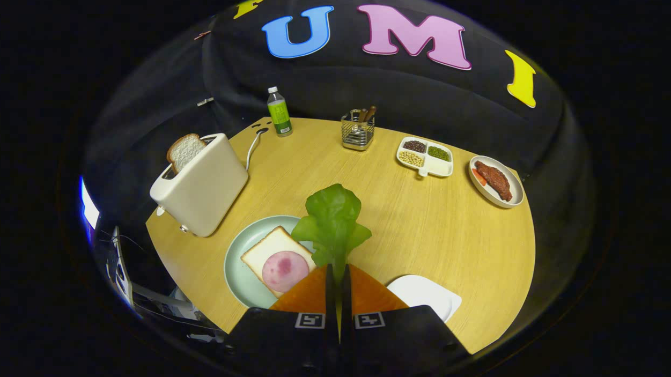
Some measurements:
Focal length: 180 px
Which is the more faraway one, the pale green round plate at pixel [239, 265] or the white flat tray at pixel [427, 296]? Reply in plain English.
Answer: The pale green round plate.
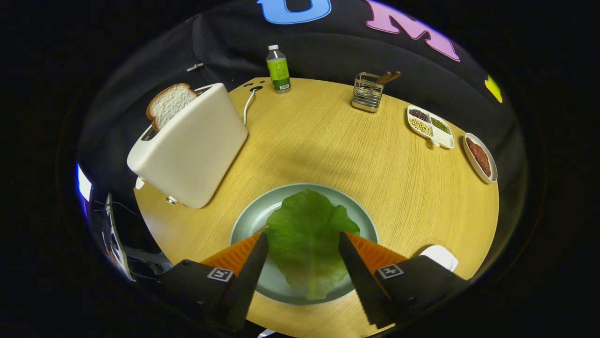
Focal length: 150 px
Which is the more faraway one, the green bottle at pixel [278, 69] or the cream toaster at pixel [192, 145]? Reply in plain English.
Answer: The green bottle.
